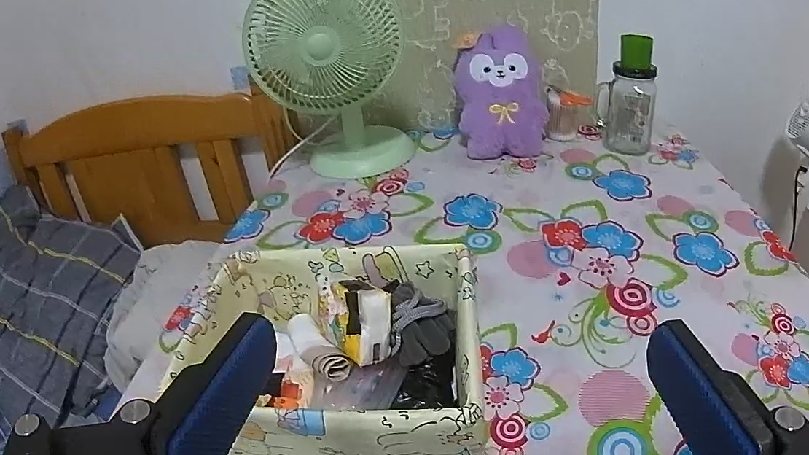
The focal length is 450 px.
<question>Of the green lid at (x=634, y=46) or the purple plush toy at (x=496, y=75), which would a left-moving sweep hit last?
[a] the green lid [b] the purple plush toy</question>
<answer>b</answer>
<question>Drawing a vertical divider line midway between the green lid at (x=634, y=46) and the purple plush toy at (x=496, y=75), which side of it is the green lid at (x=634, y=46) on, left or right?
[a] right [b] left</question>
<answer>a</answer>
<question>Suppose the wooden headboard at (x=119, y=151) and a cup placed at the exact middle of the image trade positions. Which way does the cup travel, right or left?
[a] left [b] right</question>
<answer>a</answer>
